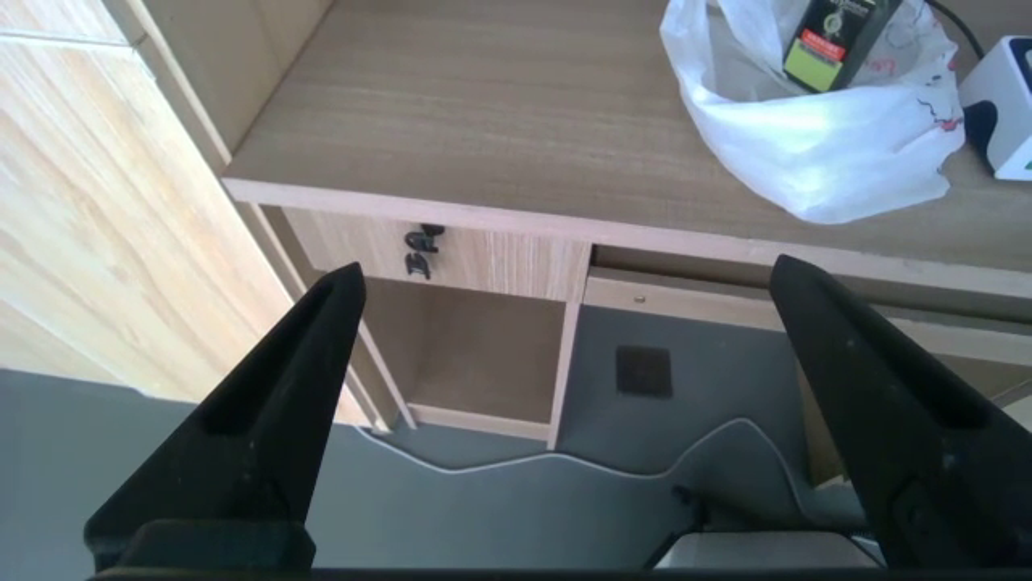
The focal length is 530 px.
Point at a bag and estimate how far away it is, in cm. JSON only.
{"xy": [840, 152], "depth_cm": 37.7}
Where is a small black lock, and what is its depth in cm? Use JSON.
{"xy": [416, 267], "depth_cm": 50.3}
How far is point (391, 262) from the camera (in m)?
0.53
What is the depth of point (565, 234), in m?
0.44
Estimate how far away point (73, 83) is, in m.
0.39
